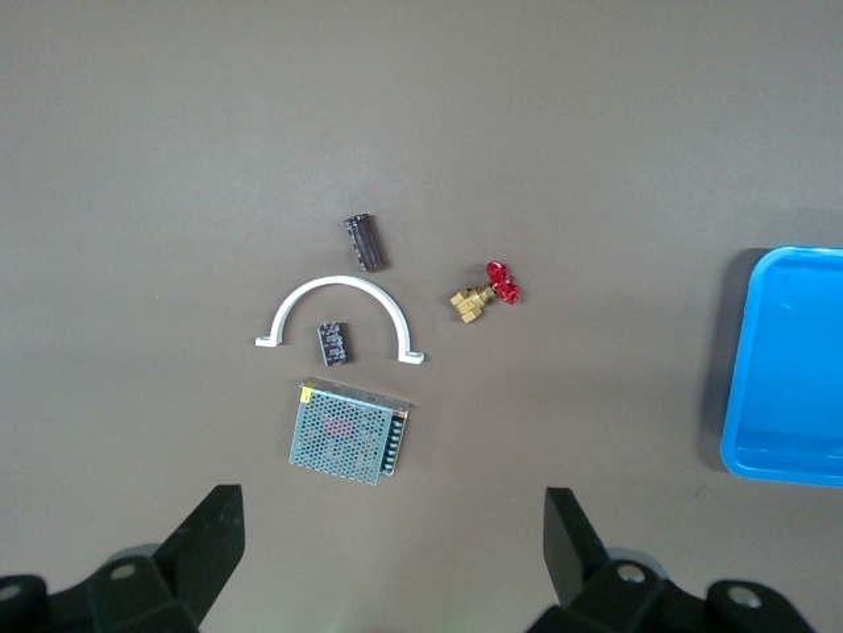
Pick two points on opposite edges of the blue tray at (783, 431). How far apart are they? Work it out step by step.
Physical span ≈ 26.1 cm
Edges: (781, 248), (781, 480)
Apparent span = 480 − 248 = 232 px
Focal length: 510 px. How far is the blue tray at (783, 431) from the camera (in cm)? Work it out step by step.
Depth = focal length × physical span / apparent span = 510 × 26.1 / 232 = 57.4 cm
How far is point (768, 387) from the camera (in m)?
0.585
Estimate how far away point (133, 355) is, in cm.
64.4
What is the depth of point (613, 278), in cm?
58.2
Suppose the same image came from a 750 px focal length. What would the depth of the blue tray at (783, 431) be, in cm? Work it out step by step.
Depth = focal length × physical span / apparent span = 750 × 26.1 / 232 = 84.4 cm
